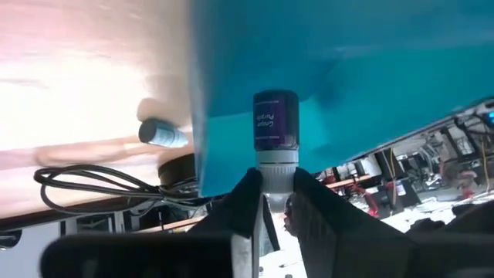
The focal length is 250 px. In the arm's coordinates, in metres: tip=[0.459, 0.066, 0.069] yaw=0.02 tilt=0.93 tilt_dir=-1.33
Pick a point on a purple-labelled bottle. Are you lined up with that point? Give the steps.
Purple-labelled bottle: pixel (275, 101)
Going straight down, the gripper lands at: (226, 41)
Error right in the picture ~ 0.008 m
Error up in the picture ~ 0.020 m, after correcting for the viewing angle (in raw pixels, the point is below the landing spot)
Picture right, in the arm's axes = (cos(yaw), sin(yaw)) = (cos(0.02), sin(0.02)) = (1.000, 0.020)
Picture up, in the arm's axes = (-sin(yaw), cos(yaw)) = (-0.020, 1.000)
Move = error right * picture right + error up * picture up = 0.008 * (1.000, 0.020) + 0.020 * (-0.020, 1.000) = (0.008, 0.020) m
New position = tip + move = (0.459, 0.066) + (0.008, 0.020) = (0.467, 0.086) m
Length of the move = sqrt(0.008**2 + 0.020**2) = 0.022 m
Lined up (within 0.02 m)? 0.022 >= 0.02, so no
